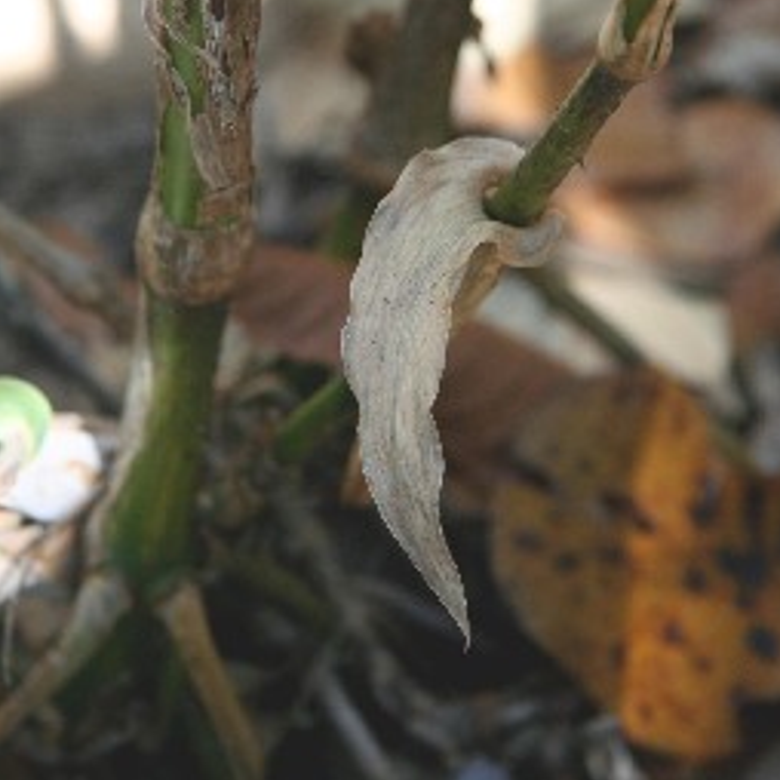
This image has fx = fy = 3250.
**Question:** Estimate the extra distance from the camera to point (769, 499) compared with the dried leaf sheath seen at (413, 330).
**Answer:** 0.120 m

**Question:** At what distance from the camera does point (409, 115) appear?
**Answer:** 0.442 m

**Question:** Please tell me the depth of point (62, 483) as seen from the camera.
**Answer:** 0.408 m

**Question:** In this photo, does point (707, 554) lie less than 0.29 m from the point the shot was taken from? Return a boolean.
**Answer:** False

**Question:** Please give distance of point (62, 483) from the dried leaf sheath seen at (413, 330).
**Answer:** 0.081 m

